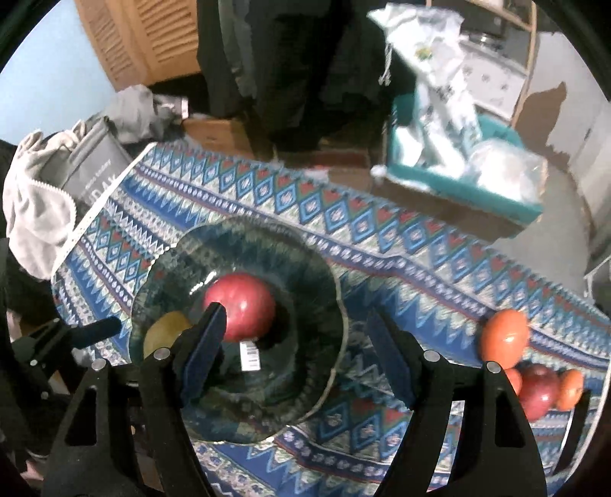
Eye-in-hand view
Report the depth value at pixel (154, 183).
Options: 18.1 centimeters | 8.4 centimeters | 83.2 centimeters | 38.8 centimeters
38.8 centimeters
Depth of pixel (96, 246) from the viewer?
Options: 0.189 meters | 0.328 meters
0.328 meters
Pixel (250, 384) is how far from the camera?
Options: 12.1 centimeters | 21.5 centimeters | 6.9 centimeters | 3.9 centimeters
21.5 centimeters
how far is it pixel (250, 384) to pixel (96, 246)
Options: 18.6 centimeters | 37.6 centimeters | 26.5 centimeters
37.6 centimeters
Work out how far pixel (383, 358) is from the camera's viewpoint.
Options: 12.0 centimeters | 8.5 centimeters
8.5 centimeters
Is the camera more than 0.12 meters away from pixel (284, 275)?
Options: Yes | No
Yes
